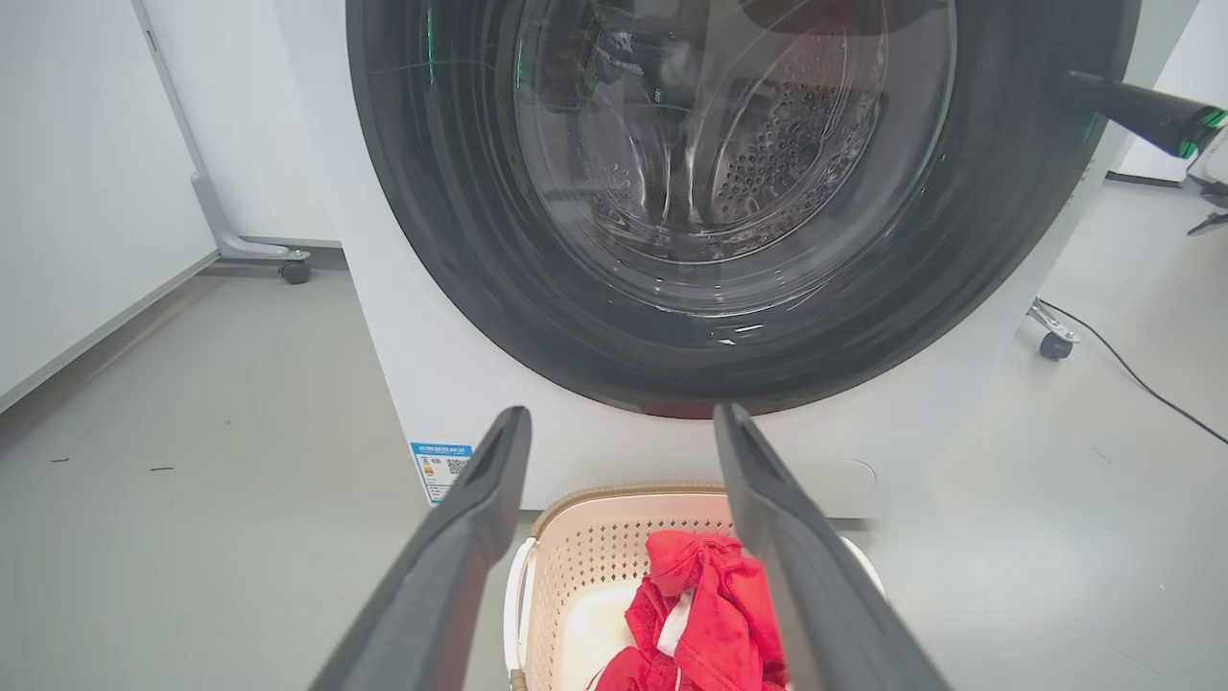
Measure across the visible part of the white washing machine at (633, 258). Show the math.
Physical size ≈ 55.1 cm
Edge pixels: (348, 258), (1055, 258)
Apparent size = 1055 - 348 = 707 px
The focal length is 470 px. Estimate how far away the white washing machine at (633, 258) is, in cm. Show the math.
Depth = focal length × physical size / apparent size = 470 × 55.1 / 707 = 36.6 cm
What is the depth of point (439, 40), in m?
0.269
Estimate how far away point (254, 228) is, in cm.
89.5
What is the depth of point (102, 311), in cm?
69.9
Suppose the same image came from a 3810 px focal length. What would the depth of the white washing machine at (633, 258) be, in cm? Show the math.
Depth = focal length × physical size / apparent size = 3810 × 55.1 / 707 = 296.9 cm
